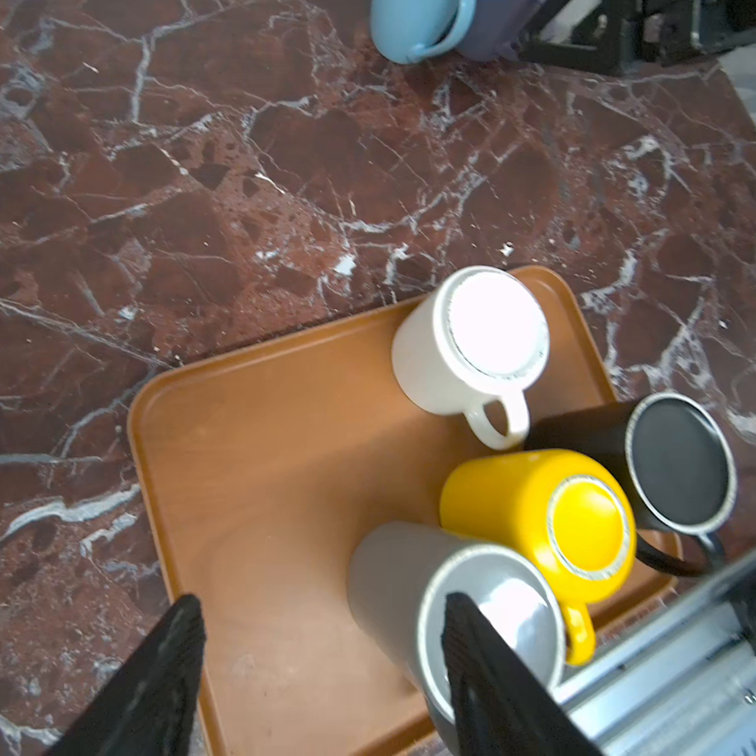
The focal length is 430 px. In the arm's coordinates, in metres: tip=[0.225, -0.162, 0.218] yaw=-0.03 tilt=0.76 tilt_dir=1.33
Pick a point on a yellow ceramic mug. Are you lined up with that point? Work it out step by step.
Yellow ceramic mug: at (542, 502)
Where the gripper would land, going straight down: (260, 542)
Error right in the picture: about 0.147 m
Error up in the picture: about 0.024 m
Picture right, in the arm's axes = (cos(yaw), sin(yaw)) = (cos(-0.03), sin(-0.03)) = (1.000, -0.030)
Picture up, in the arm's axes = (-sin(yaw), cos(yaw)) = (0.030, 1.000)
Move = error right * picture right + error up * picture up = 0.147 * (1.000, -0.030) + 0.024 * (0.030, 1.000) = (0.148, 0.020) m
Goal = tip + move = (0.225, -0.162) + (0.148, 0.020) = (0.373, -0.142) m
Length of the move = sqrt(0.148^2 + 0.020^2) = 0.149 m
Lined up (within 0.02 m)? 0.149 >= 0.02, so no
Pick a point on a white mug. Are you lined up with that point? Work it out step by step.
White mug: at (471, 342)
Where the gripper would land, going straight down: (260, 542)
Error right in the picture: about 0.122 m
Error up in the picture: about 0.115 m
Picture right, in the arm's axes = (cos(yaw), sin(yaw)) = (cos(-0.03), sin(-0.03)) = (1.000, -0.030)
Picture up, in the arm's axes = (-sin(yaw), cos(yaw)) = (0.030, 1.000)
Move = error right * picture right + error up * picture up = 0.122 * (1.000, -0.030) + 0.115 * (0.030, 1.000) = (0.125, 0.111) m
Goal = tip + move = (0.225, -0.162) + (0.125, 0.111) = (0.350, -0.051) m
Length of the move = sqrt(0.125^2 + 0.111^2) = 0.167 m
Lined up (within 0.02 m)? 0.167 >= 0.02, so no
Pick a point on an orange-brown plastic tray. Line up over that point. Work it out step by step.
Orange-brown plastic tray: at (286, 450)
Where the gripper would land, going straight down: (260, 542)
Error right in the picture: about 0.017 m
Error up in the picture: about 0.060 m
Picture right, in the arm's axes = (cos(yaw), sin(yaw)) = (cos(-0.03), sin(-0.03)) = (1.000, -0.030)
Picture up, in the arm's axes = (-sin(yaw), cos(yaw)) = (0.030, 1.000)
Move = error right * picture right + error up * picture up = 0.017 * (1.000, -0.030) + 0.060 * (0.030, 1.000) = (0.019, 0.059) m
Goal = tip + move = (0.225, -0.162) + (0.019, 0.059) = (0.244, -0.103) m
Length of the move = sqrt(0.019^2 + 0.059^2) = 0.062 m
Lined up already (within 0.02 m)? 0.062 >= 0.02, so no
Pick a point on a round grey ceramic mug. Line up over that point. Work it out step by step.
Round grey ceramic mug: at (412, 562)
Where the gripper would land, going straight down: (260, 542)
Error right in the picture: about 0.074 m
Error up in the picture: about -0.004 m
Picture right, in the arm's axes = (cos(yaw), sin(yaw)) = (cos(-0.03), sin(-0.03)) = (1.000, -0.030)
Picture up, in the arm's axes = (-sin(yaw), cos(yaw)) = (0.030, 1.000)
Move = error right * picture right + error up * picture up = 0.074 * (1.000, -0.030) + (-0.004) * (0.030, 1.000) = (0.074, -0.006) m
Goal = tip + move = (0.225, -0.162) + (0.074, -0.006) = (0.299, -0.168) m
Length of the move = sqrt(0.074^2 + (-0.006)^2) = 0.074 m
Lined up already (within 0.02 m)? 0.074 >= 0.02, so no
